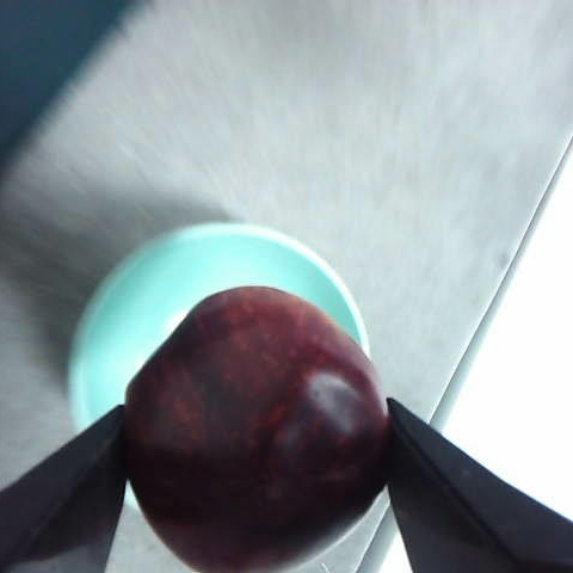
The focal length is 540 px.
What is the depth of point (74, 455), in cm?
9.7
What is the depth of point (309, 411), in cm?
9.4
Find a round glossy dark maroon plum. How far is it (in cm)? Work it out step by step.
Pixel: (256, 412)
Edges: (158, 531), (350, 339)
Size in the image = sqrt((350 - 158)^2 + (531 - 339)^2) = 272 px
Actual size: about 5.1 cm
Depth = focal length * actual size / size in the image = 540 * 5.1 / 272 = 10.1 cm
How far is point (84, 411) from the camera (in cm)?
22.7
